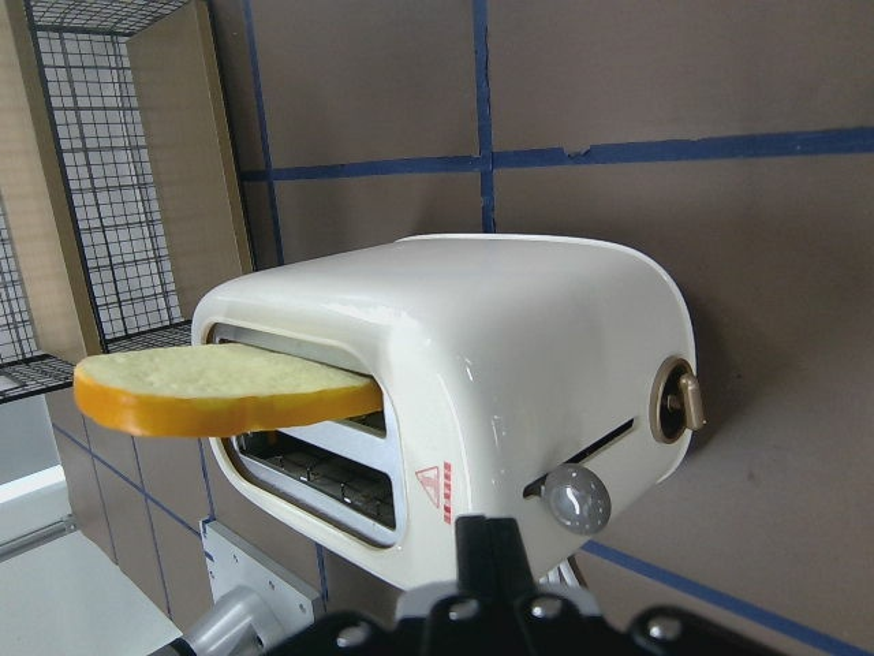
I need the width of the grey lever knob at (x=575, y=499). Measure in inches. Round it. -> Looks like 1 in.
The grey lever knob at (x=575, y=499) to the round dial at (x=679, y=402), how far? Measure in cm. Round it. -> It comes to 10 cm.
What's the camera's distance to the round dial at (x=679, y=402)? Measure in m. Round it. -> About 0.28 m.
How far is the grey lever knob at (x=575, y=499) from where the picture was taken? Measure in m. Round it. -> Close to 0.21 m.
